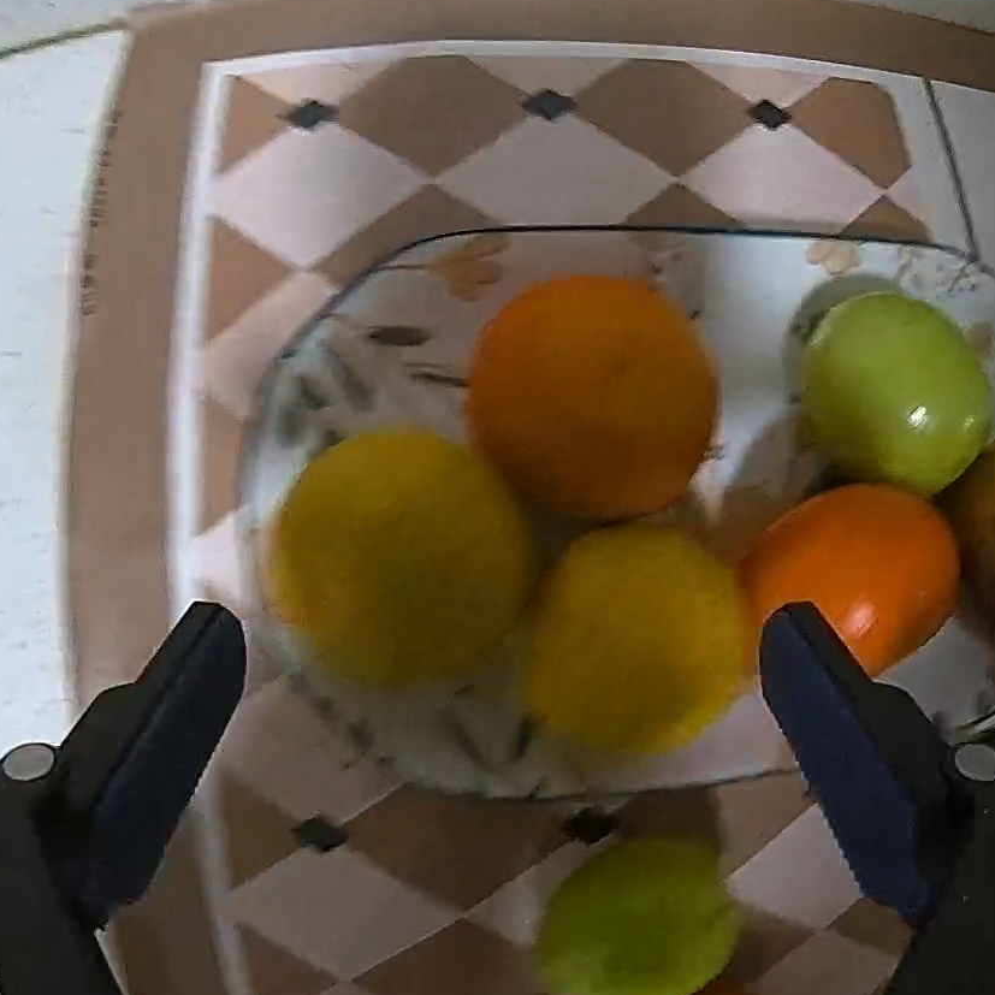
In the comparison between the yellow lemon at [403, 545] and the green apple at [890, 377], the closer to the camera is the yellow lemon.
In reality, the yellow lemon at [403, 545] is 6 cm wide.
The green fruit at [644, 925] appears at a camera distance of 15 cm.
